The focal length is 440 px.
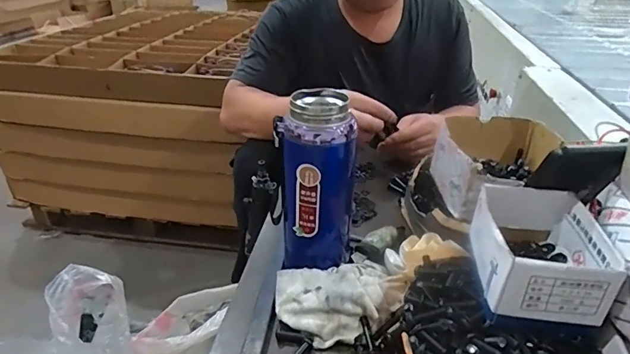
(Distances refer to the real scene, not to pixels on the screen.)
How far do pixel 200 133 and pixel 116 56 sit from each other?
382 millimetres

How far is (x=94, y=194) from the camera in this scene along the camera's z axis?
1.542 metres

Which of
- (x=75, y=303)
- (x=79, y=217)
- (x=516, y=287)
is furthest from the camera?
(x=79, y=217)

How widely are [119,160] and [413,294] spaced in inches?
51.86

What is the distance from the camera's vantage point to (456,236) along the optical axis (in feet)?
1.629

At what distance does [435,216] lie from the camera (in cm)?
52.0

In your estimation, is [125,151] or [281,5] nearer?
[281,5]

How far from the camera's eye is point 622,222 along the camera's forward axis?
0.356 meters

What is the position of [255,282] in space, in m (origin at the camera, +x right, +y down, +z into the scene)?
(-0.070, 0.126, 0.519)

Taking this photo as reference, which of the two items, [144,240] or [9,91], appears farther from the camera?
[144,240]

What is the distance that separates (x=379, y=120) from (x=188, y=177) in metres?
0.946

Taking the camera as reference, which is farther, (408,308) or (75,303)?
(75,303)

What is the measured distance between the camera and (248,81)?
37.27 inches

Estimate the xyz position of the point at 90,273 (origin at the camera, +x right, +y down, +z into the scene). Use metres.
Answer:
(-0.545, 0.234, 1.058)

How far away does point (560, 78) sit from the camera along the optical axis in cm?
109.6

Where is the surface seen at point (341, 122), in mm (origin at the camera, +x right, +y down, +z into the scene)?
(27, -55, 439)

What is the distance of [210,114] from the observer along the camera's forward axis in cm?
140.0

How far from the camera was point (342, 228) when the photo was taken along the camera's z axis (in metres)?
0.531

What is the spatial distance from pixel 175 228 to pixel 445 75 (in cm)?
108.7

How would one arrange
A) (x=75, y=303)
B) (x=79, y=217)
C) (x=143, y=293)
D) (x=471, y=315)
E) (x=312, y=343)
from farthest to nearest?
(x=79, y=217) > (x=143, y=293) > (x=75, y=303) > (x=312, y=343) > (x=471, y=315)

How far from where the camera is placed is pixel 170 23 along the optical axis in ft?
6.836

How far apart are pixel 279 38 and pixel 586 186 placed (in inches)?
27.84

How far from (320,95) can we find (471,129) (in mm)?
269
